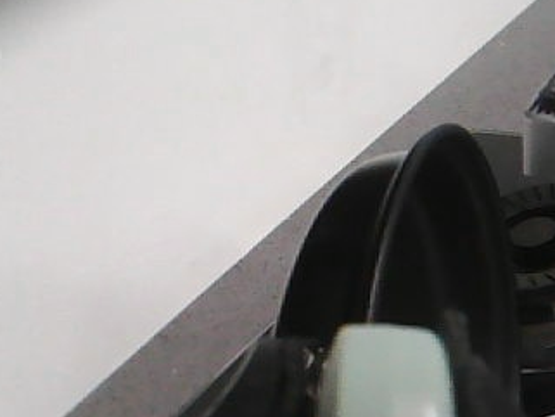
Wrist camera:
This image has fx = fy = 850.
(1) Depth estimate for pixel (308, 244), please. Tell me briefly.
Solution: Pixel (308, 244) sits about 18.4 cm away.
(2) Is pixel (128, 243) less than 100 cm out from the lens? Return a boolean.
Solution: true
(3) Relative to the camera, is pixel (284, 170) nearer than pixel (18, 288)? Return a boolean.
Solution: false
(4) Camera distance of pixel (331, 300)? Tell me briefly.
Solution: 17.0 cm.
